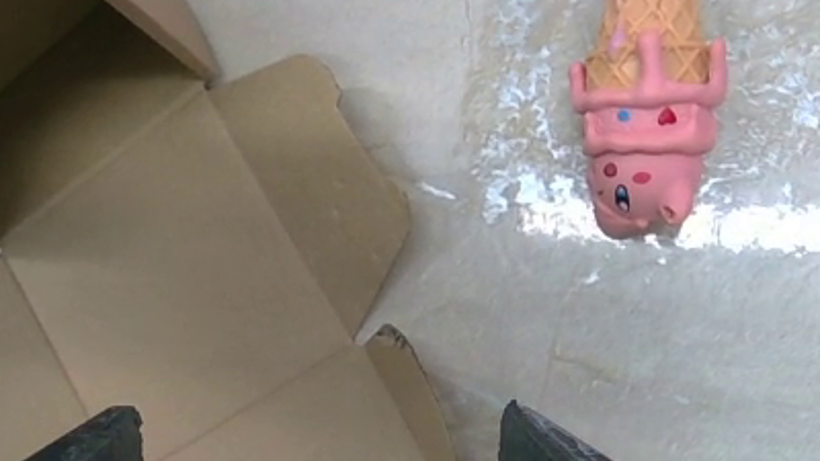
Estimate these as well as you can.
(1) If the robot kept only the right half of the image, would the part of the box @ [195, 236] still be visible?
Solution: no
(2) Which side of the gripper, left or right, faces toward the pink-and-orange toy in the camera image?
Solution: right
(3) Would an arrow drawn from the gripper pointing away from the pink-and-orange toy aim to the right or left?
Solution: left
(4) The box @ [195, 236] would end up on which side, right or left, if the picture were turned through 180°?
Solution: right
